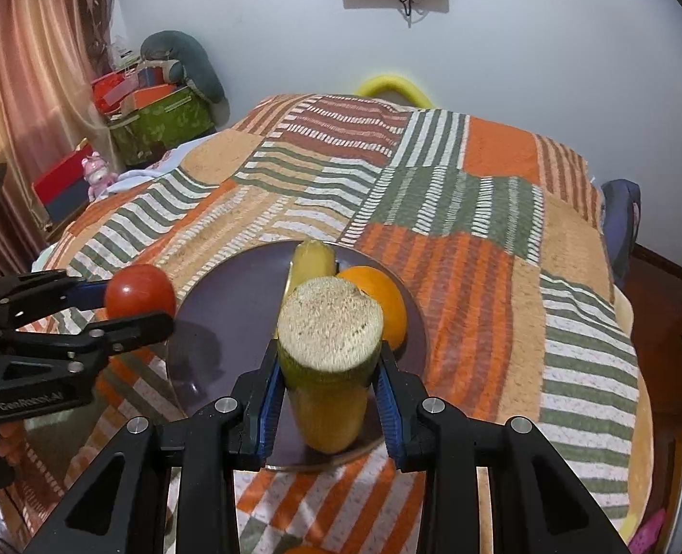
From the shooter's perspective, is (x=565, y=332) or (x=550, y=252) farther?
(x=550, y=252)

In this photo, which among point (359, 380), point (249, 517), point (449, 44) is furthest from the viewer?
point (449, 44)

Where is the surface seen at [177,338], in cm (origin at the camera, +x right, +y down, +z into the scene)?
(-12.5, 4.8, 20.1)

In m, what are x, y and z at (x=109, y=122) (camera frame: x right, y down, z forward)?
(-1.243, -0.845, 1.082)

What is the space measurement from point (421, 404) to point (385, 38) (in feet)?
4.191

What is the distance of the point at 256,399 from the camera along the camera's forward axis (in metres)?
0.074

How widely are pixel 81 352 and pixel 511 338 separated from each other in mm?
274

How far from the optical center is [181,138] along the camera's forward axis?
4.096 ft

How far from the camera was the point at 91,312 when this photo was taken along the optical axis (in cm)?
23.7

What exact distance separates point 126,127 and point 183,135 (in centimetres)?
33.4

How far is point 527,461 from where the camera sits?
0.160 ft

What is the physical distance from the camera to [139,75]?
97.4 cm

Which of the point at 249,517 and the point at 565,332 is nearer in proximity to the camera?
the point at 249,517

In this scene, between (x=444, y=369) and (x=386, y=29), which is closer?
(x=444, y=369)

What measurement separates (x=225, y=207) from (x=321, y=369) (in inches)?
12.59

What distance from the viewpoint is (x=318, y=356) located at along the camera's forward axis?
8.3 centimetres

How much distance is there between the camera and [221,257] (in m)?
0.283

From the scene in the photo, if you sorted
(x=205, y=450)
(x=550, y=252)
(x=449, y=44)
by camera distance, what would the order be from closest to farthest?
(x=205, y=450) → (x=550, y=252) → (x=449, y=44)

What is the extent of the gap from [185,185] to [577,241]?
0.534 meters

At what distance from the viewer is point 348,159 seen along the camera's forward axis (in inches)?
15.68

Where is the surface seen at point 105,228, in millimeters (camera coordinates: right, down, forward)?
(-311, -65, 301)

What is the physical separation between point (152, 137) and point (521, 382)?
1.570m

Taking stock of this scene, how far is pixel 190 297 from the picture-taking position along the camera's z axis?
8.81 inches
